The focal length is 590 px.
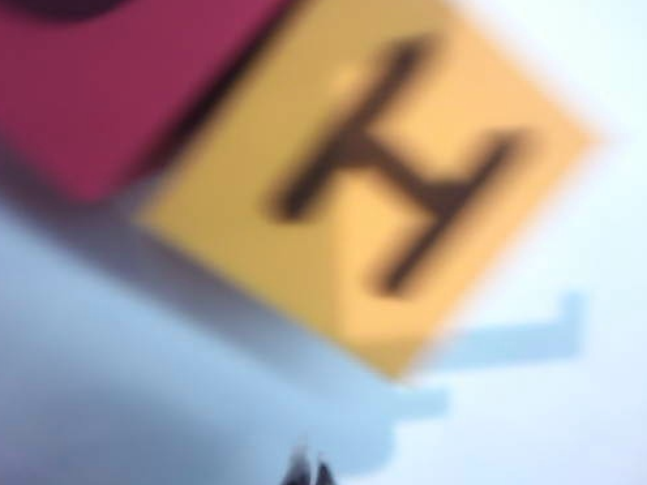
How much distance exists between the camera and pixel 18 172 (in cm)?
12.5

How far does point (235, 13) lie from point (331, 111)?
17 mm

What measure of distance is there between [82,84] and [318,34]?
0.03 metres

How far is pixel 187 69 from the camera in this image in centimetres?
7.9

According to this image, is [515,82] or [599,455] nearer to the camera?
[515,82]

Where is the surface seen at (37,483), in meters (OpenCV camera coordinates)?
(-0.065, 0.055, 0.141)

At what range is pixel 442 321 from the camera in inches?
3.56

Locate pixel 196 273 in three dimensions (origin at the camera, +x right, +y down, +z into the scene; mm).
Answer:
(-28, 7, 133)

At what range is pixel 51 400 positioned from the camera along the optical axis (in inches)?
5.39

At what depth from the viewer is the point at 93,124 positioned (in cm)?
8.1

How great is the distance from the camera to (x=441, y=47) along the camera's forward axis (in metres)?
0.08

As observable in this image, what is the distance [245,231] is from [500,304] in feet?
0.27

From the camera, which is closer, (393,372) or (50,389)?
(393,372)

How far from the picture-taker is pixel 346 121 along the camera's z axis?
80 millimetres

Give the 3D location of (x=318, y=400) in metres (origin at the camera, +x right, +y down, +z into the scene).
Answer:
(-0.001, 0.039, 0.144)

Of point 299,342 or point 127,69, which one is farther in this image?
point 299,342

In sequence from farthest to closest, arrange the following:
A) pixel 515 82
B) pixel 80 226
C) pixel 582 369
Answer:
pixel 582 369, pixel 80 226, pixel 515 82

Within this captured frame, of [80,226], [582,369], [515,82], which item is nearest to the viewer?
[515,82]

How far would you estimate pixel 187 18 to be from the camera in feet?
0.25

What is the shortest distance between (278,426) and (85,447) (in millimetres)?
44

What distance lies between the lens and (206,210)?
0.272 feet
